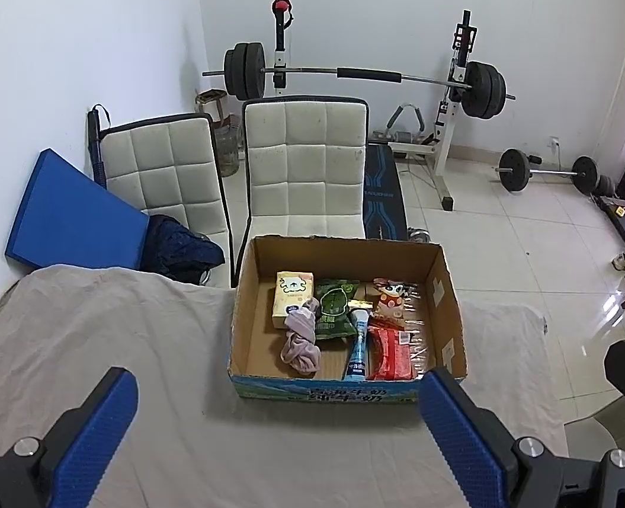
> What's the z-distance of the yellow tissue pack seen at (290, 300) from the camera?
22.7 inches.
> Determine whether the green packet seen at (335, 316) is positioned farther from the camera than the cardboard box seen at (346, 393).
Yes.
> What is the depth value of the surface at (458, 237)?
71.5 inches.
> Distance between the blue tube seen at (358, 343) and the cartoon snack bag seen at (391, 298) please
3.8 inches.
> How far away does the cloth-covered worktop seen at (273, 502) sit from the point where this was shot?
16.2 inches.
> Find the depth of the surface at (167, 436).
18.1 inches.
> How far from the camera would you say the surface at (74, 478) is?
2.5 inches.
